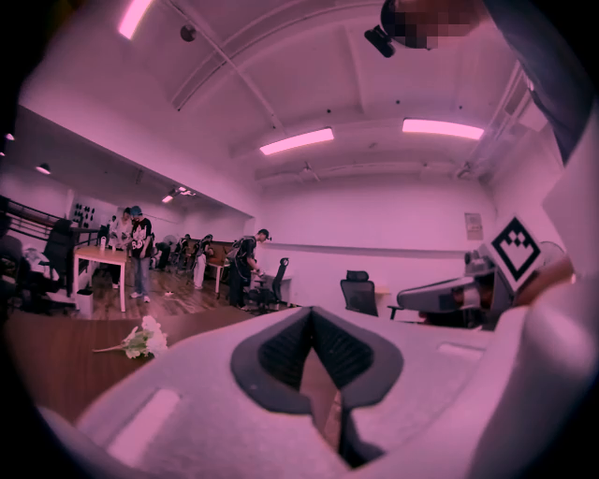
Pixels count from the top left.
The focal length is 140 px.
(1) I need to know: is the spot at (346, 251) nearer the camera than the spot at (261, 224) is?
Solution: yes
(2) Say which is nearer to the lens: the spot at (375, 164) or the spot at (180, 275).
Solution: the spot at (375, 164)
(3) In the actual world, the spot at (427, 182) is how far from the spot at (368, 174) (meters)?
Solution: 1.31m
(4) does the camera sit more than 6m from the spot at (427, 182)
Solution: no
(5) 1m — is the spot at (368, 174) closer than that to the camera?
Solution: no
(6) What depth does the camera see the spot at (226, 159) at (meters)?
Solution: 2.74m
